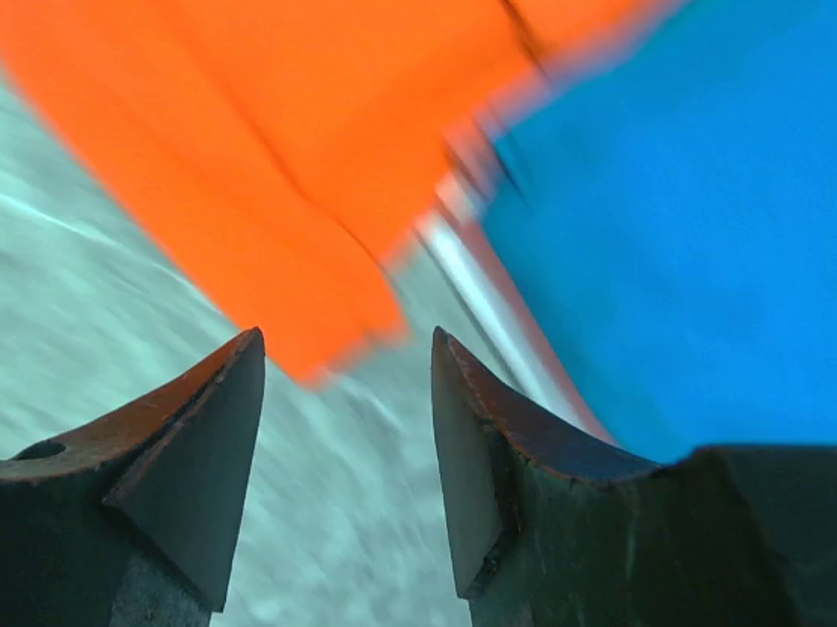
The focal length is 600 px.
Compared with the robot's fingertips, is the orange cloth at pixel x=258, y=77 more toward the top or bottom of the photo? The orange cloth at pixel x=258, y=77 is closer to the top edge than the robot's fingertips.
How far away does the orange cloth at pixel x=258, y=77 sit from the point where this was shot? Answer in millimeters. The depth is 228mm.
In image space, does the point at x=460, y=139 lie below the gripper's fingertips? No.
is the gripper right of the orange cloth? Yes
